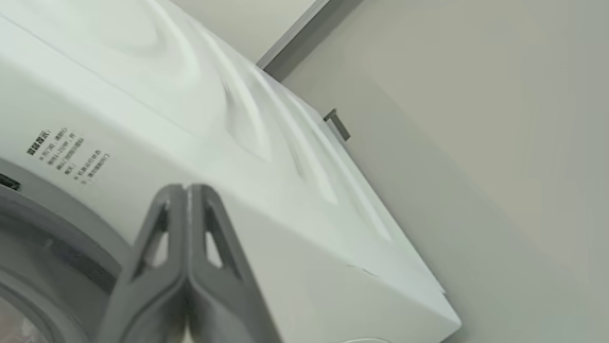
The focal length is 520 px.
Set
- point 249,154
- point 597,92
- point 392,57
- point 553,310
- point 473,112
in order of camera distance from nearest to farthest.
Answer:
point 249,154
point 553,310
point 597,92
point 473,112
point 392,57

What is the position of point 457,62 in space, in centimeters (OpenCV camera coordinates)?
(19.1, -14.3, 74.1)

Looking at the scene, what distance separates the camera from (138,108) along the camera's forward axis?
1.052 feet

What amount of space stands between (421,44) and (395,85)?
7.0 centimetres

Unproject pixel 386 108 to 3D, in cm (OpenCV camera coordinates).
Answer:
(11.0, -8.9, 78.4)

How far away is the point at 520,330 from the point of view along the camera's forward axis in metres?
0.537

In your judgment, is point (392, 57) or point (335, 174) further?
point (392, 57)

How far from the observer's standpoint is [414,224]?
2.173ft

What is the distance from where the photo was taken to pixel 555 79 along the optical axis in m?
0.642

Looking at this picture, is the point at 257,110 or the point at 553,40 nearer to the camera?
the point at 257,110

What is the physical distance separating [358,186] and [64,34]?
0.412 meters

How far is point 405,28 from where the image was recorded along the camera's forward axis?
0.839 metres

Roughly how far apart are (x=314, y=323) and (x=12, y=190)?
280mm

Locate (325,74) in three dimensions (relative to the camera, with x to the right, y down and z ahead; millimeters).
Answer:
(32, -164, 914)

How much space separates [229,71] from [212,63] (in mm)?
44

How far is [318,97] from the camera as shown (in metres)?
0.893

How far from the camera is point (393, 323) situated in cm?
49.5

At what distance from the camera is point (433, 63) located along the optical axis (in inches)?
30.28

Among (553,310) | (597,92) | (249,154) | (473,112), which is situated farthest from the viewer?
(473,112)

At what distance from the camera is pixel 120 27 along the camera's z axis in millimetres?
413

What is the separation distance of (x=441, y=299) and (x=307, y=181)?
0.168 metres

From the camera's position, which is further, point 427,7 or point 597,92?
point 427,7

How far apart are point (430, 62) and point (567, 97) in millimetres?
195
